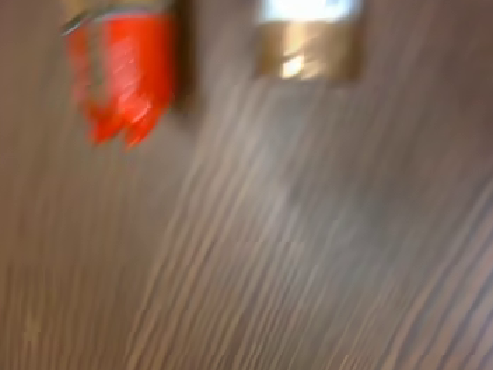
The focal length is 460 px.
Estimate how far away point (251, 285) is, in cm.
30.8
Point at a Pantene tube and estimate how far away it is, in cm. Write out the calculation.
Location: (308, 24)
Edges: (258, 38), (362, 38)
Apparent size = 362 - 258 = 104 px
Physical size ≈ 5.8 cm
Distance = focal length * physical size / apparent size = 460 * 5.8 / 104 = 25.7 cm
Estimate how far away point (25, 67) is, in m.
0.322
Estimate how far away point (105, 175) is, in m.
0.323
